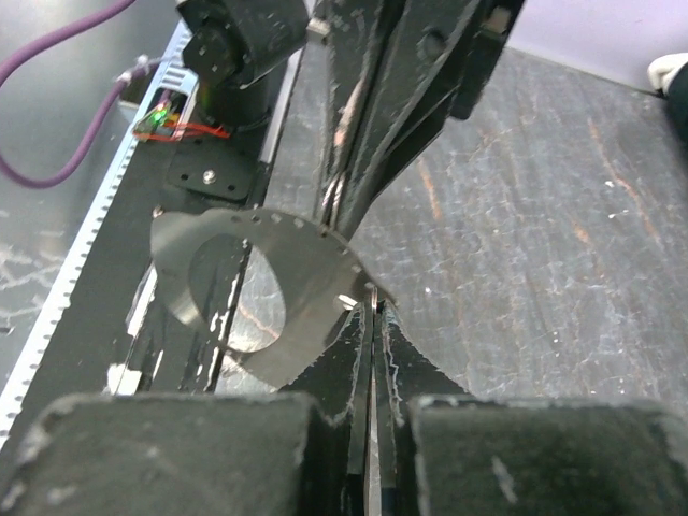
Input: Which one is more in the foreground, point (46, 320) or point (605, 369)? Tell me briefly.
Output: Point (46, 320), I think.
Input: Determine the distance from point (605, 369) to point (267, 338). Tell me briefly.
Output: About 31.4 cm.
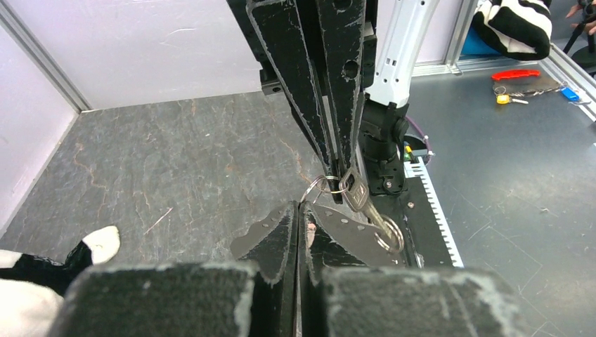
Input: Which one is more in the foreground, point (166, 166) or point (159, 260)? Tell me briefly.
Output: Point (159, 260), I think.
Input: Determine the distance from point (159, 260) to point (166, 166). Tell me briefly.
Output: About 22.0 cm.
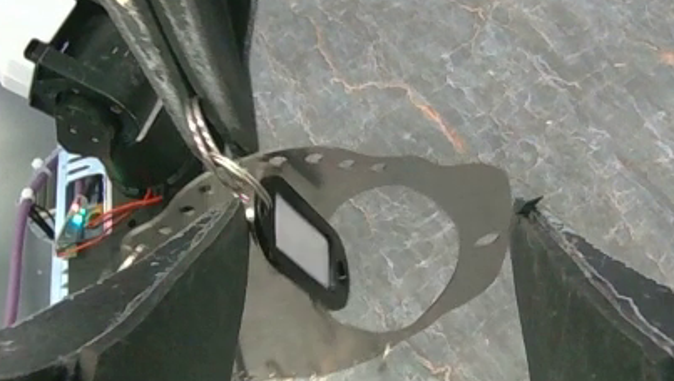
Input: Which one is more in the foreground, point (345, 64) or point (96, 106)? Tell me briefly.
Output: Point (96, 106), I think.
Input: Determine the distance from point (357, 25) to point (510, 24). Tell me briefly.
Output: About 12.4 cm.
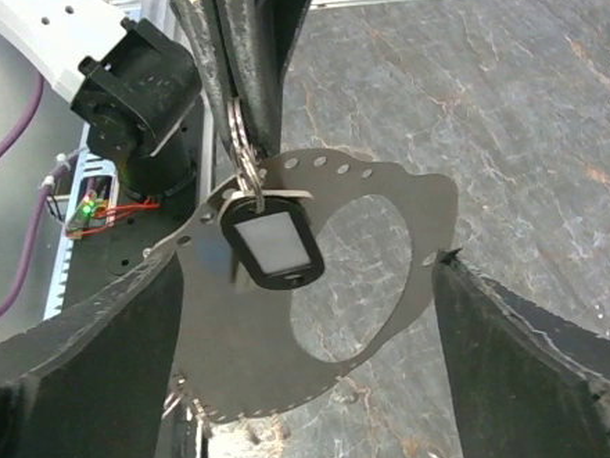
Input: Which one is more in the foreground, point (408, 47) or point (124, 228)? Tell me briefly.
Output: Point (124, 228), I think.
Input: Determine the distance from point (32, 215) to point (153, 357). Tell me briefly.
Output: About 44.0 cm.
